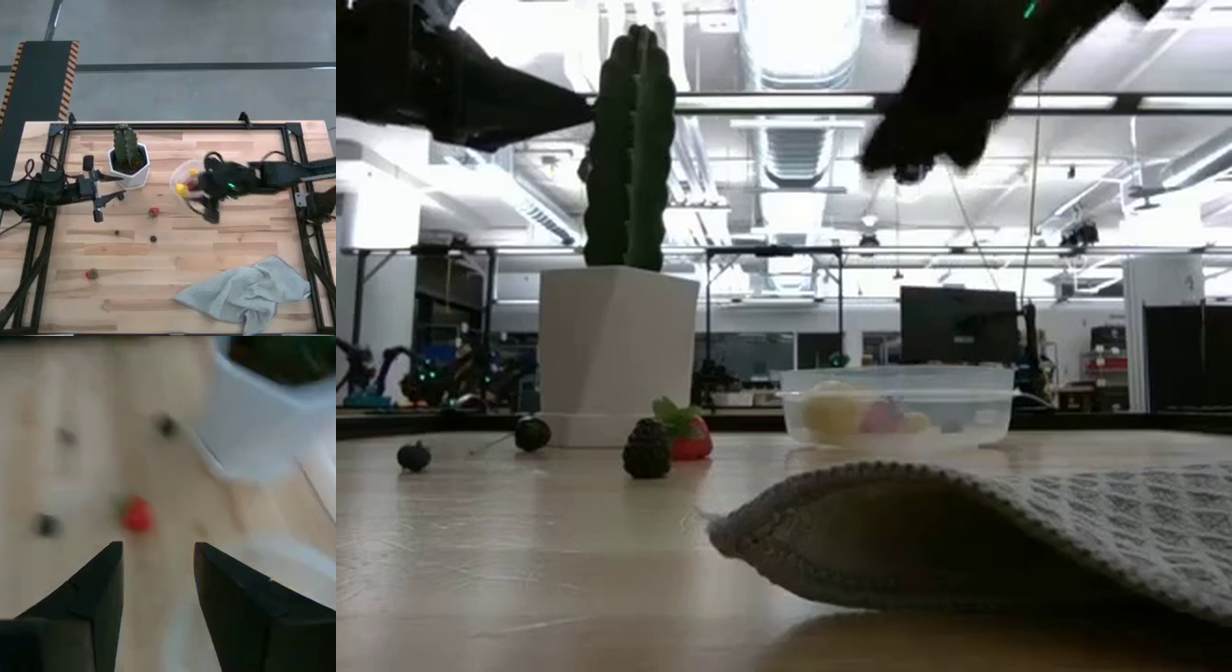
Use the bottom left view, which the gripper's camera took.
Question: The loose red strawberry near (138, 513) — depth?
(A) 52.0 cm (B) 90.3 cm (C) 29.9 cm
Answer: C

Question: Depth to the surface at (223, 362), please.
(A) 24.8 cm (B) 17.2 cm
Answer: A

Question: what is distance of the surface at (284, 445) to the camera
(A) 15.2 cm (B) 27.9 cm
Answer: B

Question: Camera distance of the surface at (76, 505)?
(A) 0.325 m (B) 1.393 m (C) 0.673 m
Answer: A

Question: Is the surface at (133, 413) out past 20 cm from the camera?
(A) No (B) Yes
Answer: B

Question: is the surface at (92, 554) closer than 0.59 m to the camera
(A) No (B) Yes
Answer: B

